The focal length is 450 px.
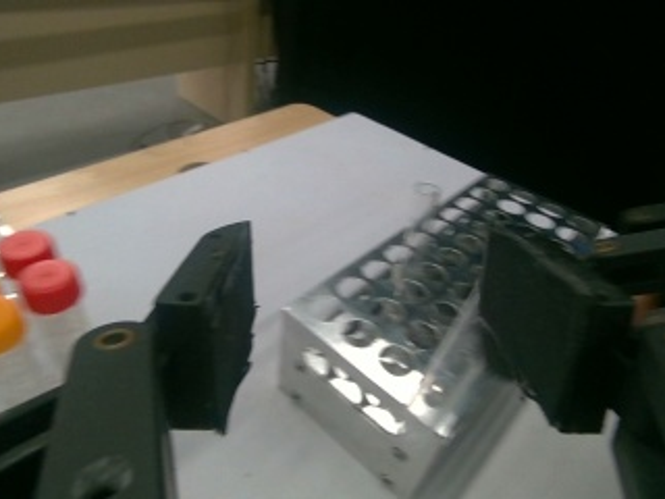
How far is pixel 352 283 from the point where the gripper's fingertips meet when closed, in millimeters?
161

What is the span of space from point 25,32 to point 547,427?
1552 mm

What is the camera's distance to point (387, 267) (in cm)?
28.0

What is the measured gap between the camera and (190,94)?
2.175 metres

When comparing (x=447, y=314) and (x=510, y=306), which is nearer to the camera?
(x=510, y=306)

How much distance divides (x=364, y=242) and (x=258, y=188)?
0.128 m

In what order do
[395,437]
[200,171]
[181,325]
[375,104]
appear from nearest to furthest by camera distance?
[181,325]
[395,437]
[200,171]
[375,104]

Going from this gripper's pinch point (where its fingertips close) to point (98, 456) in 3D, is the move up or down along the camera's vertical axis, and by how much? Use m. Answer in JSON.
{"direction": "down", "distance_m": 0.020}

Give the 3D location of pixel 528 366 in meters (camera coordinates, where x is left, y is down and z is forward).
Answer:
(-0.039, 0.023, 0.091)

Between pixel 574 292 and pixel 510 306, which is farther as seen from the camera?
pixel 510 306

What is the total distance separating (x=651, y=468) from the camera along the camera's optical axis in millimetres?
65

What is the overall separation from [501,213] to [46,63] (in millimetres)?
1475

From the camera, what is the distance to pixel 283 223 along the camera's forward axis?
42.1 centimetres

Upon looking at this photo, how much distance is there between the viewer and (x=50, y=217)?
41.6cm

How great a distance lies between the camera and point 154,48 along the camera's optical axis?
1507 mm

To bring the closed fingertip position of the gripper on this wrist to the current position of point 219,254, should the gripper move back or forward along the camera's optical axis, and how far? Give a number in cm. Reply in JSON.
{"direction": "back", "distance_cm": 2.4}

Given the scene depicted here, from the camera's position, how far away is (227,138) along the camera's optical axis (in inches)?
22.85

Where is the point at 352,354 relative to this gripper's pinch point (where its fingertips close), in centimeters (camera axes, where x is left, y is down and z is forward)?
(-0.3, 5.0, 11.2)

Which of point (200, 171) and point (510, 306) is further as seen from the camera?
point (200, 171)

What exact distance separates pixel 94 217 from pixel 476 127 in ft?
2.859

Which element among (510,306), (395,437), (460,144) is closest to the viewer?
(510,306)

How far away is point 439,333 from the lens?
241mm

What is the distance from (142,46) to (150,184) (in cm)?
127.9

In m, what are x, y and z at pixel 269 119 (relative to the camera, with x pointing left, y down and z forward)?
(0.090, -0.185, 0.639)

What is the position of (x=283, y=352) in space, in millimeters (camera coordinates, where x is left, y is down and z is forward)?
(29, 60, 263)

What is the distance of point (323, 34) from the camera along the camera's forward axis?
137.4 centimetres

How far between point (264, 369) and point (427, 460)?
12.4cm
